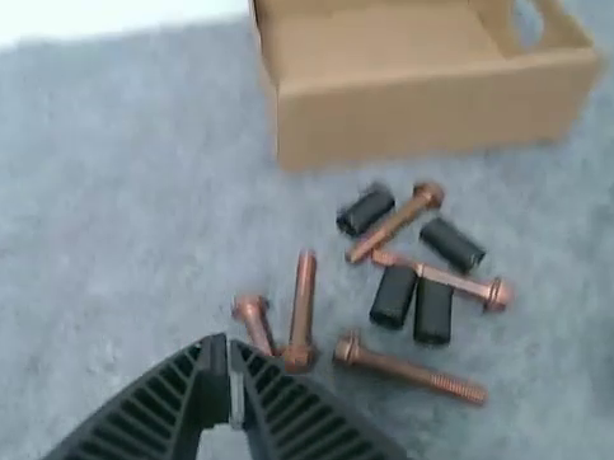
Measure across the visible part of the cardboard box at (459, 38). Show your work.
True size ≈ 21.4 cm
Endpoints: (262, 60), (579, 25)
Apparent size = sqrt((579 - 262)^2 + (60 - 25)^2) = 319 px
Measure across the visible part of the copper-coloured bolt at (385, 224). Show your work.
True size ≈ 6.8 cm
Endpoints: (349, 249), (440, 187)
Apparent size = sqrt((440 - 349)^2 + (249 - 187)^2) = 110 px
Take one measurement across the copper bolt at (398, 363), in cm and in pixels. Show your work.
True size ≈ 7.4 cm
Endpoints: (337, 343), (486, 393)
Apparent size = sqrt((486 - 337)^2 + (393 - 343)^2) = 157 px
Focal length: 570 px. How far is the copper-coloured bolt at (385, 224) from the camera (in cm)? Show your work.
Depth = focal length * true size / apparent size = 570 * 6.8 / 110 = 35.2 cm
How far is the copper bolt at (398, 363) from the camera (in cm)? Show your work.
Depth = focal length * true size / apparent size = 570 * 7.4 / 157 = 26.9 cm
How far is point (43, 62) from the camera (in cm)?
45.5
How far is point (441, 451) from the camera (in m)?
0.267
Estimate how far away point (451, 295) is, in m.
0.300
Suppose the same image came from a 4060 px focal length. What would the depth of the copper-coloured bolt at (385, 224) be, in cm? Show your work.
Depth = focal length * true size / apparent size = 4060 * 6.8 / 110 = 251.0 cm
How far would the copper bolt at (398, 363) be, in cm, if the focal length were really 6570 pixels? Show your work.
Depth = focal length * true size / apparent size = 6570 * 7.4 / 157 = 309.7 cm
